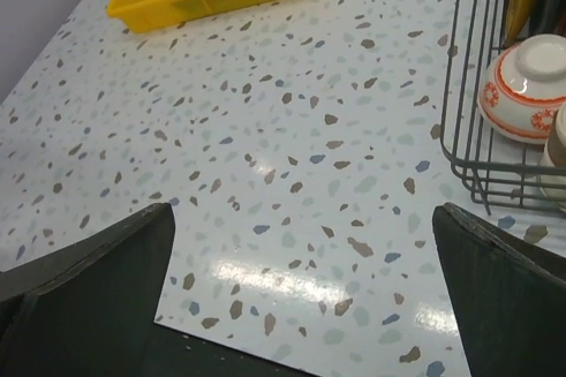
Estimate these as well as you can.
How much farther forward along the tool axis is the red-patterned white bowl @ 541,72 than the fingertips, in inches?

Approx. 8.8 in.

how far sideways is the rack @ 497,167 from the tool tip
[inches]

5.7 in to the right.

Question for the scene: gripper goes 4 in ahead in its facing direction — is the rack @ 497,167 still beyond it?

Yes.

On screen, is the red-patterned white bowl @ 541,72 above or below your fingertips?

Above.

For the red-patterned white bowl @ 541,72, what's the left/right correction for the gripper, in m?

0.205 m to the right.

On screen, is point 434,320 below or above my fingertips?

Below.

